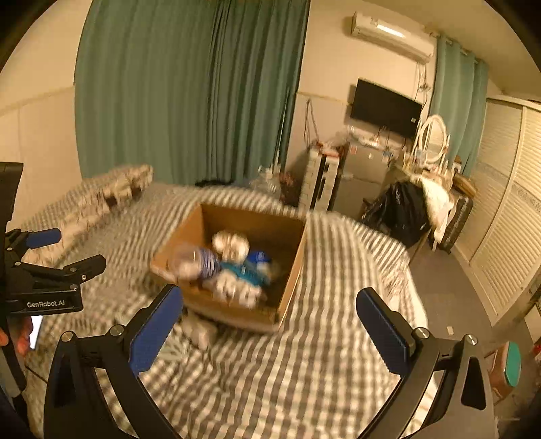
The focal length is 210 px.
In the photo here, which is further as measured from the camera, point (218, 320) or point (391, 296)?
point (391, 296)

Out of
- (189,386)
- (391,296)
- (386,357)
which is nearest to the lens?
(386,357)

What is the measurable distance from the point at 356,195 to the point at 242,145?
129.3 centimetres

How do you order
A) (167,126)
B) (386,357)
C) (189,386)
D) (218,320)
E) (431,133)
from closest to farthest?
(386,357) → (189,386) → (218,320) → (167,126) → (431,133)

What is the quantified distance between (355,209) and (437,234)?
3.239ft

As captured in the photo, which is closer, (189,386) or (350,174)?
(189,386)

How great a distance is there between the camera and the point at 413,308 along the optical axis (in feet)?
1.34

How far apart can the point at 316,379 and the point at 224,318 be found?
16.4 cm

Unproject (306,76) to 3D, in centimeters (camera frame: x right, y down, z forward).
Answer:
(35.5, -148.3, 164.7)

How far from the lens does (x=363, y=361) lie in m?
0.22

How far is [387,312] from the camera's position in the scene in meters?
0.08

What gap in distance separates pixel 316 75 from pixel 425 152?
1.34 m

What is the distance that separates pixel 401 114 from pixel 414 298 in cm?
191.7

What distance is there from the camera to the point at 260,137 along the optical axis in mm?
2093

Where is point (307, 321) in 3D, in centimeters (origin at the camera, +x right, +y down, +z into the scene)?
(6.0, 15.4, 31.0)

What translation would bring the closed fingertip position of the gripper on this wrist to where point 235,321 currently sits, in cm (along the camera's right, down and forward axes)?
(-5.3, 10.6, 16.0)

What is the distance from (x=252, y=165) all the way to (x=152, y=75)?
1437 millimetres

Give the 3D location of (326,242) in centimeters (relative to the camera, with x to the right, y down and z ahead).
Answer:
(11.6, 3.4, 42.1)

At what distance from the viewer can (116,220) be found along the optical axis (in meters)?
0.53

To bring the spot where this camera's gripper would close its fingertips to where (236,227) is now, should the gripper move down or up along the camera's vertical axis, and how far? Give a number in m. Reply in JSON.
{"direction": "up", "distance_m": 0.035}

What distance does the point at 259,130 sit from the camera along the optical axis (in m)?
2.04

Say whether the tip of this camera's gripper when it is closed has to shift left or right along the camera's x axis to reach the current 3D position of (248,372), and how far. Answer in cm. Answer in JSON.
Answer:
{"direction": "left", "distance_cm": 3.0}

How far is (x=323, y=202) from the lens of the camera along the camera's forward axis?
1832 millimetres

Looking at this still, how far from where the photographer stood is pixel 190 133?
177.2 cm

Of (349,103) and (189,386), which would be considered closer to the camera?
(189,386)

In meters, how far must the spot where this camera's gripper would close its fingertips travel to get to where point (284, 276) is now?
0.27

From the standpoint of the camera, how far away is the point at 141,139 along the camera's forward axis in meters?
1.13
